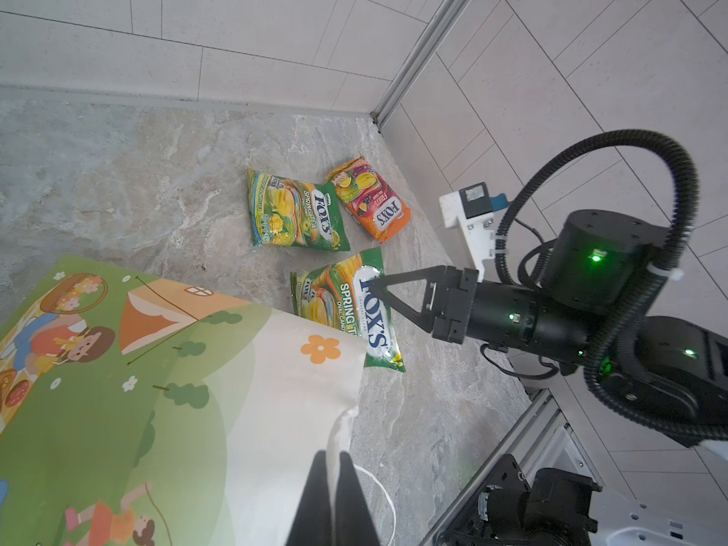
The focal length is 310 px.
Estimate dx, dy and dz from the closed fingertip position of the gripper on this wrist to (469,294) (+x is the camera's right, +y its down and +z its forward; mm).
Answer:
(107, -34, 206)

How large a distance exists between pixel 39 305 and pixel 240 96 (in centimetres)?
47.0

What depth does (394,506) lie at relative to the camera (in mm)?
399

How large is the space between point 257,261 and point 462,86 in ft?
1.771

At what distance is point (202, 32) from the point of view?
1.424 ft

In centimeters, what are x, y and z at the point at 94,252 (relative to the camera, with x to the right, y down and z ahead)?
(-31.1, -2.3, 32.0)

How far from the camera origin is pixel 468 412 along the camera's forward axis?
54.2 cm

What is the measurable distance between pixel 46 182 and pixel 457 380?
0.648 metres

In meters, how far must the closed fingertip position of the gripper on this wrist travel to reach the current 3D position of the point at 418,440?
0.423

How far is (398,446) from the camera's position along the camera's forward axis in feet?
1.438

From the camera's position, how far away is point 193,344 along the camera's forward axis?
17.6 cm

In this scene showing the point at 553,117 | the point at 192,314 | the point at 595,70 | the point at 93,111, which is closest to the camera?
the point at 192,314

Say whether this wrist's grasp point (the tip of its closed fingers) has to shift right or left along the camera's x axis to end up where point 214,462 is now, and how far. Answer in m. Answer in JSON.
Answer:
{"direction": "left", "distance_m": 0.069}

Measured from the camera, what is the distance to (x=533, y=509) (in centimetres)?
40.2

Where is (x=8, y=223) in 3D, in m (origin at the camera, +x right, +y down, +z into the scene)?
(-0.378, -0.050, 0.285)

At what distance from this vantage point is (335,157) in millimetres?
626

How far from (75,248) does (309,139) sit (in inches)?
16.71

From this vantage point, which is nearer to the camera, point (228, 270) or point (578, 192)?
point (228, 270)

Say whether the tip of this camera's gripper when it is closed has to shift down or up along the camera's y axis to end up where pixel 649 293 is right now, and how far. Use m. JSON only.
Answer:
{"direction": "up", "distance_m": 0.040}

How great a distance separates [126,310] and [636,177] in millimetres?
689

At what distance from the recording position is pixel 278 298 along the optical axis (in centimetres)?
42.8

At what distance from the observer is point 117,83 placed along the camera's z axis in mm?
419

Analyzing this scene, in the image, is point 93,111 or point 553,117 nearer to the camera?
point 93,111

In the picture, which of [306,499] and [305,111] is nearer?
[306,499]

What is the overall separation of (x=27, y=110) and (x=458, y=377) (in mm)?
723

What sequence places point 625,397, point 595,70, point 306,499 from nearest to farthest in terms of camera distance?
point 306,499 < point 625,397 < point 595,70

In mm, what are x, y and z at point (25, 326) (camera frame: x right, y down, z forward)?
(-235, 34, 185)
